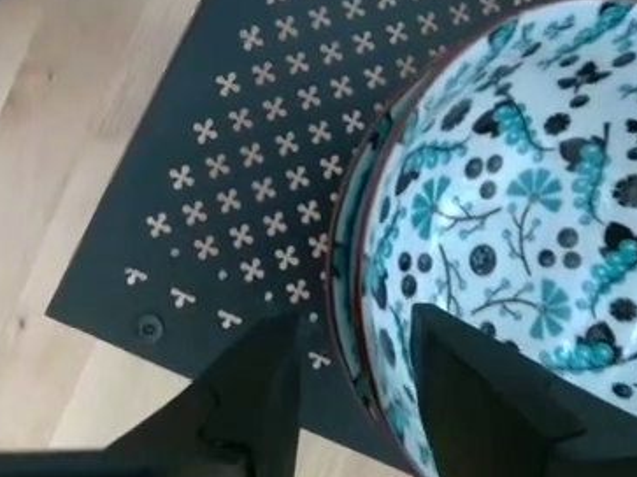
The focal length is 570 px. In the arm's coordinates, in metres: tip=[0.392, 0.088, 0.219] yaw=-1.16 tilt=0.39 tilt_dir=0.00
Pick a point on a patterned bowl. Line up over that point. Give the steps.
Patterned bowl: at (574, 237)
Going straight down, the gripper lands at: (291, 286)
Gap right in the image ≈ 0.078 m
Gap up in the image ≈ 0.016 m
Image right, in the arm's axes = (cos(yaw), sin(yaw)) = (cos(-1.16), sin(-1.16)) = (0.399, -0.917)
Image up, in the arm's axes = (-sin(yaw), cos(yaw)) = (0.917, 0.399)
Move = gap right · image right + gap up · image up = 0.078 · (0.399, -0.917) + 0.016 · (0.917, 0.399) = (0.046, -0.065) m
Goal = tip + move = (0.392, 0.088) + (0.046, -0.065) = (0.438, 0.023) m
Length of the move = √(0.046² + (-0.065)²) = 0.080 m
Lined up before moving (within 0.02 m)? 0.080 ≥ 0.02, so no
